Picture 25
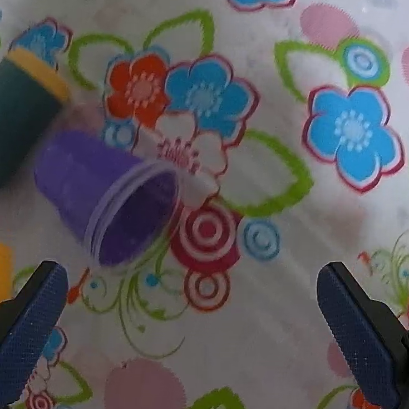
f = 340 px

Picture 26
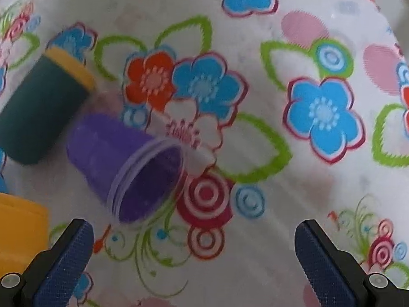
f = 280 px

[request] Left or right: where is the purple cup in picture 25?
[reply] Left
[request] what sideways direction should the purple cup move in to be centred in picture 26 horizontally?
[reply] Right
